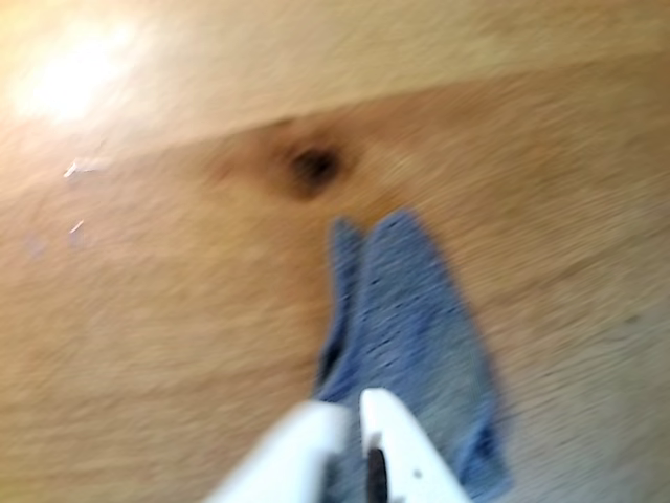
**Question:** Can you tell how far the spot at pixel column 172, row 481 is from the camera?
**Answer:** Approx. 11.5 centimetres

**Question:** Give the 3D distance separating the spot at pixel column 13, row 459 and the spot at pixel column 153, row 298.
**Answer:** Approx. 8.2 centimetres

**Question:** At which pixel can you see a knot, and how far away, in centimetres?
**Answer:** column 315, row 163, 13.3 centimetres

